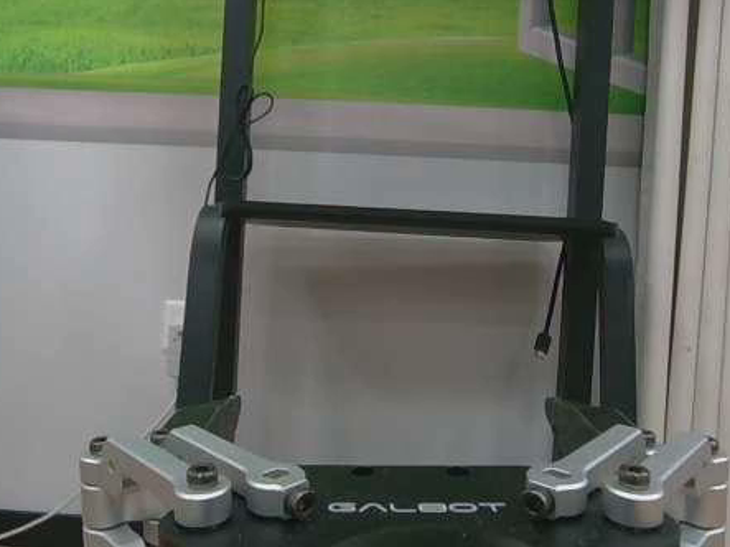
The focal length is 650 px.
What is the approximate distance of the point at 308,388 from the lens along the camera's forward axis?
3.455 ft

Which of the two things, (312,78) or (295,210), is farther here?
(312,78)

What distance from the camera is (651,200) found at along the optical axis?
0.921 meters

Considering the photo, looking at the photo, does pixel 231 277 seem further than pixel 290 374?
No

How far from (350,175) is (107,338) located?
479mm

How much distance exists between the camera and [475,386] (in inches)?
41.29

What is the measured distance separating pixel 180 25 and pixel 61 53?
0.201 m

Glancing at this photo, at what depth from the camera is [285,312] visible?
3.442 feet

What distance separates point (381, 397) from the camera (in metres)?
1.052

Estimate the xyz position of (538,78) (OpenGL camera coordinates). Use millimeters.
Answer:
(276, 312, -1023)

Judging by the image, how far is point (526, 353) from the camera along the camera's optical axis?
1046 millimetres

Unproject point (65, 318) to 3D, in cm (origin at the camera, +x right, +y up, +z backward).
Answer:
(-49.4, -7.5, -105.8)

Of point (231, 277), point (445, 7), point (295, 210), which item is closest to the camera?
point (295, 210)

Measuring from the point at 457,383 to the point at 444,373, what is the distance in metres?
0.027

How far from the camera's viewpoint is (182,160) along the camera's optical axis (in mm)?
1042

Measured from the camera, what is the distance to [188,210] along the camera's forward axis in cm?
104.5

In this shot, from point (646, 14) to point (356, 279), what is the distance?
24.57 inches

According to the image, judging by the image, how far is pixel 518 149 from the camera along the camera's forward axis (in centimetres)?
102.9

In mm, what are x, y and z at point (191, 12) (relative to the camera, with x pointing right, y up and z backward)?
(-280, 423, -1031)

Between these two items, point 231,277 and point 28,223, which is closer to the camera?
point 231,277

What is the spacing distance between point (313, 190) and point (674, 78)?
0.556 meters

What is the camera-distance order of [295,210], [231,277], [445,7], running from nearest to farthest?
[295,210]
[231,277]
[445,7]

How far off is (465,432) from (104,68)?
0.834 m
